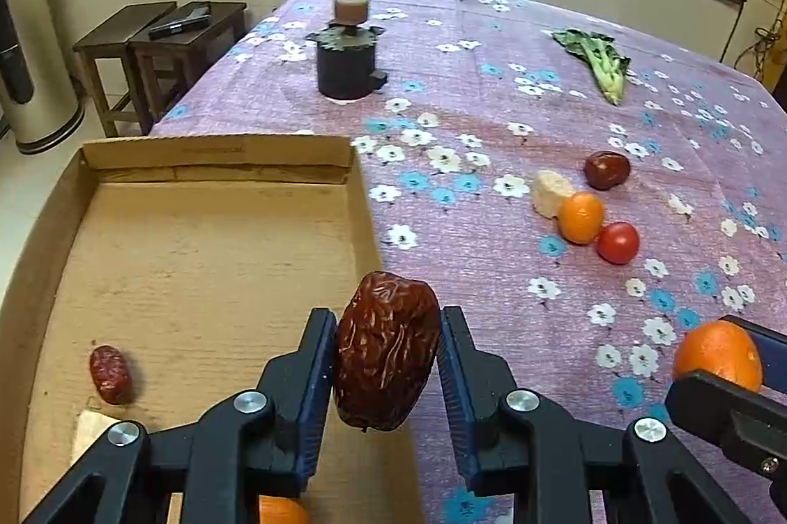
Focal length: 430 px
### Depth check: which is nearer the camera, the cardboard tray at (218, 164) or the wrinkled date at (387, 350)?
The wrinkled date.

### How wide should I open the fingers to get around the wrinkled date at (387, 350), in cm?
2.7 centimetres.

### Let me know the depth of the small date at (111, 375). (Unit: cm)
16.5 centimetres.

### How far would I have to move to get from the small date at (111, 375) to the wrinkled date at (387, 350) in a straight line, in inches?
6.0 inches.

